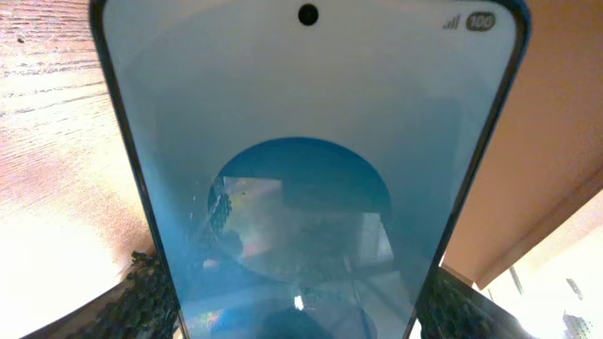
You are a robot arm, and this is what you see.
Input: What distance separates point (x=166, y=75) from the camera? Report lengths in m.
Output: 0.063 meters.
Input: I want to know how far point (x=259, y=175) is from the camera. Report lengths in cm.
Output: 7.4 centimeters.
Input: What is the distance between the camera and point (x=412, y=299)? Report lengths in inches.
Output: 3.5 inches.
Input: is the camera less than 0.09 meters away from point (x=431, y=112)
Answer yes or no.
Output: Yes.
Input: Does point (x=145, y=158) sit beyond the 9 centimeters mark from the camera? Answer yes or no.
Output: No.
